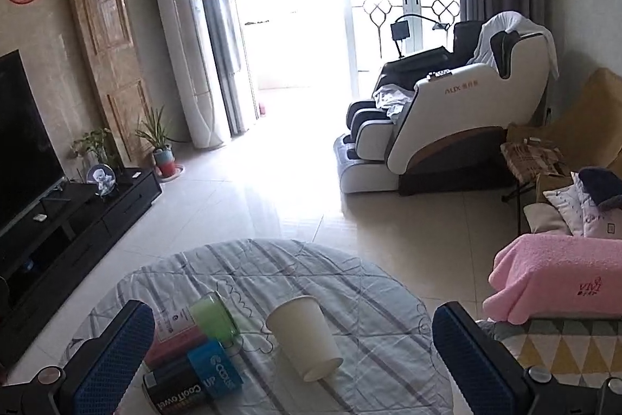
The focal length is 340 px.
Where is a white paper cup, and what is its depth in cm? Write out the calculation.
Location: (298, 324)
Endpoints: (285, 353), (327, 324)
Size in pixels = √((327 − 285)² + (353 − 324)²) = 51 px
Physical size ≈ 5.8 cm
Distance from the camera = focal length × physical size ÷ size in pixels = 340 × 5.8 ÷ 51 = 38.7 cm
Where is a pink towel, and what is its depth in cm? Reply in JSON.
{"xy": [542, 275], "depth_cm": 59.5}
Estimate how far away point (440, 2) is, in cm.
205.9
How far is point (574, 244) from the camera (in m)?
0.608
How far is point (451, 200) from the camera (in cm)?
174.5
